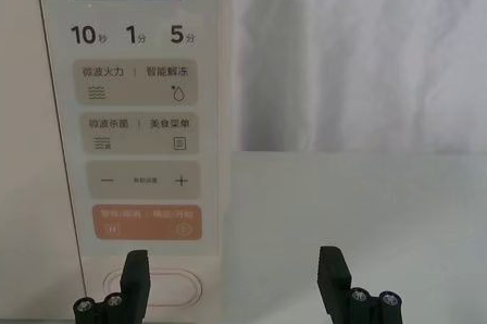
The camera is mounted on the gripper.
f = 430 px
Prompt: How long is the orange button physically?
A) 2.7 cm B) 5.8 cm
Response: B)

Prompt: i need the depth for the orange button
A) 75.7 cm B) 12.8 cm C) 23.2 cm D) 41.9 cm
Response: C)

